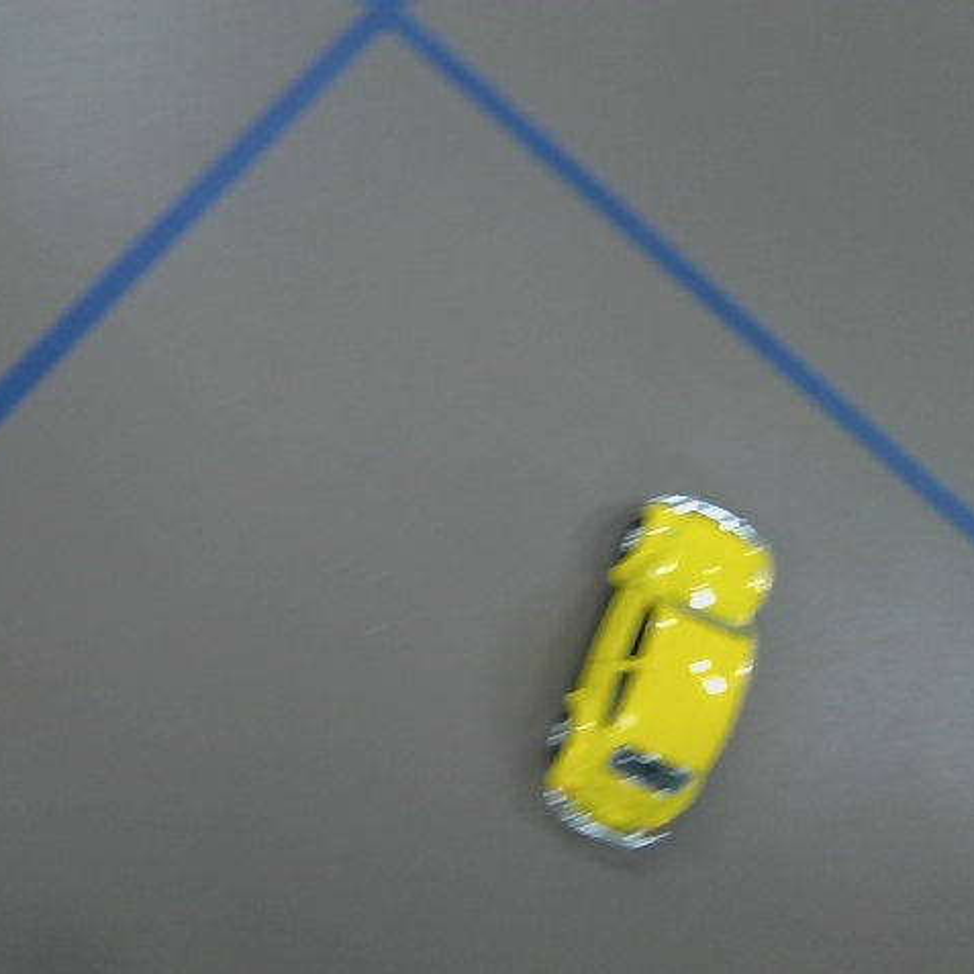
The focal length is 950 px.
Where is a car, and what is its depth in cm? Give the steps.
Pixel: (636, 744)
Edges: (601, 839), (722, 509)
Size in the image = √((722 - 601)² + (839 - 509)²) = 351 px
Actual size ≈ 11.9 cm
Distance from the camera = focal length × actual size / size in the image = 950 × 11.9 / 351 = 32.2 cm
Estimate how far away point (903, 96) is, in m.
0.386
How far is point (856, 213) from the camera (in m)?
0.373
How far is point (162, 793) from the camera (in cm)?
28.8
